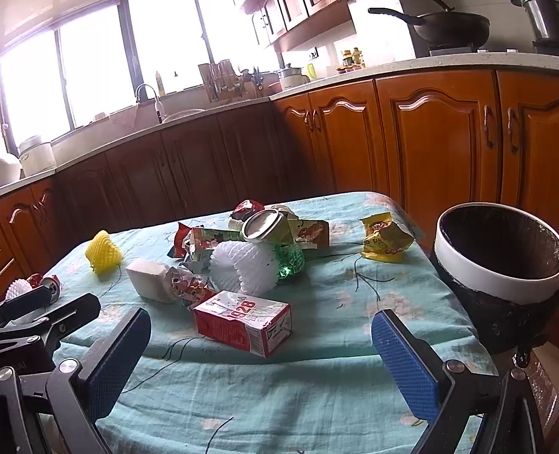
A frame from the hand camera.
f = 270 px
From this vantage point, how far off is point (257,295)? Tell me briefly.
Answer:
About 10.9 in from the camera.
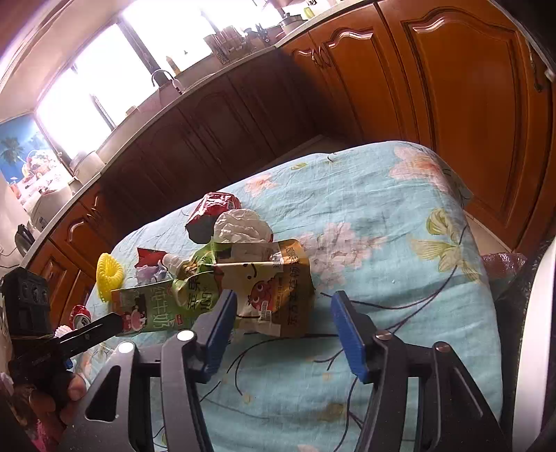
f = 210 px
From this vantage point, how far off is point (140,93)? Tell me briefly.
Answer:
About 49.1 in from the camera.
